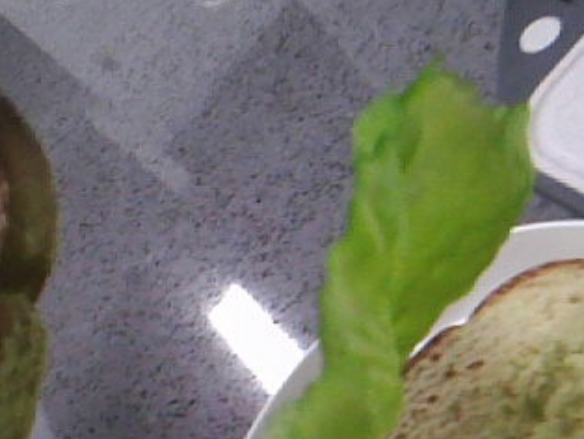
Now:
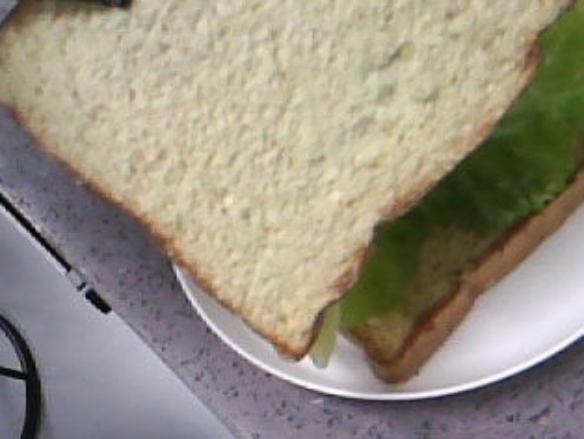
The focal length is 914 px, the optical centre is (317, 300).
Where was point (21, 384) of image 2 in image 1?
out of view
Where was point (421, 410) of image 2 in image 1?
out of view
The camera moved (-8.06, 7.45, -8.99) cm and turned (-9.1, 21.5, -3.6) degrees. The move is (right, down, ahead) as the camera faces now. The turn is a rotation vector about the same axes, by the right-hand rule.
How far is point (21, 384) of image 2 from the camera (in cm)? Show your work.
Match in image 1: out of view, so can't triangulate
Estimated depth: about 138.4 cm
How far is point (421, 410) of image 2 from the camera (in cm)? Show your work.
Match in image 1: out of view, so can't triangulate
Estimated depth: about 29.8 cm
